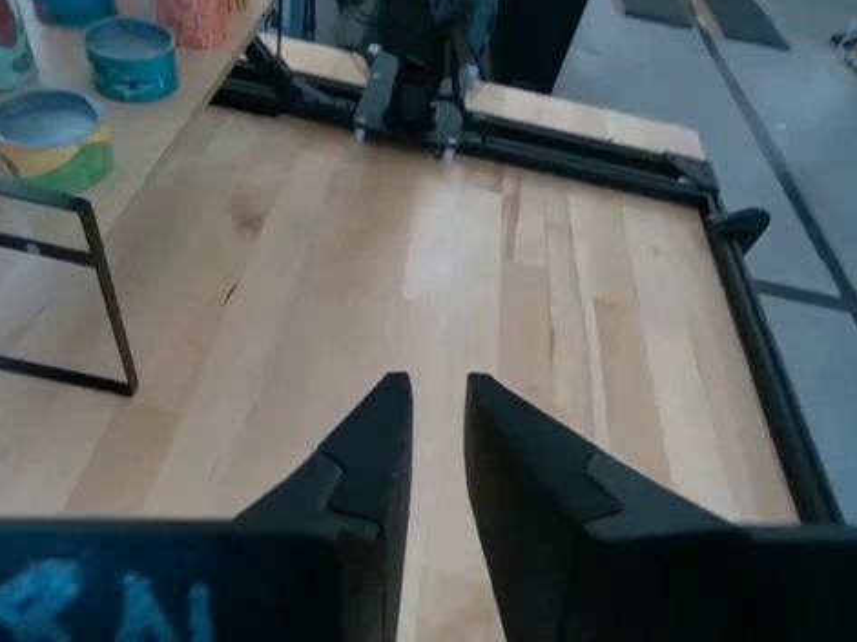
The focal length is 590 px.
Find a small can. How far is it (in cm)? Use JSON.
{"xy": [128, 42], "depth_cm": 42.3}
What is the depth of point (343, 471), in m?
0.069
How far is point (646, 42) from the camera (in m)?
3.286
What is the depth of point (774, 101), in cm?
304.4
